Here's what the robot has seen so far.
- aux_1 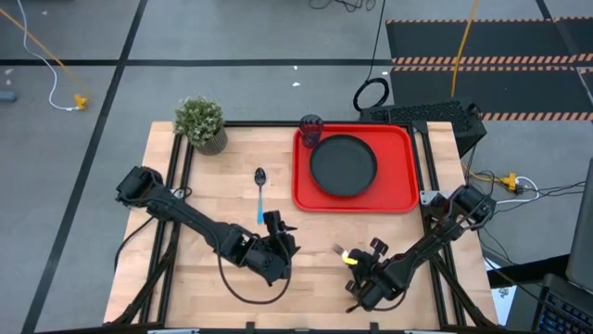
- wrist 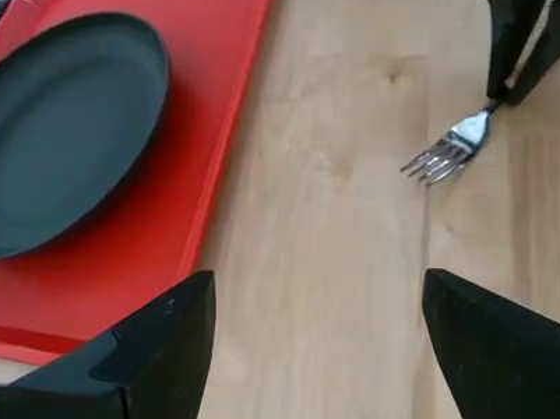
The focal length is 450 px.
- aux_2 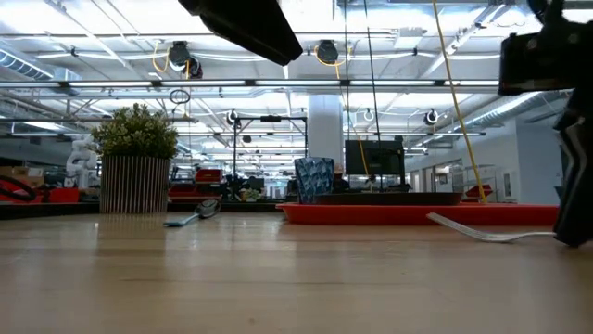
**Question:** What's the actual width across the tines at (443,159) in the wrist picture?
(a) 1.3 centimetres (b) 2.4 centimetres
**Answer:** b

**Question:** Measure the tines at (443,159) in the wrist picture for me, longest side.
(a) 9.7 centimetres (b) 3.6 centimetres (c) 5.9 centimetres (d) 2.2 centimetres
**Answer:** c

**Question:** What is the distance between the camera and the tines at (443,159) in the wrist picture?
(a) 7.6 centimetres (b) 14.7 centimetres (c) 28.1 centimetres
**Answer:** c

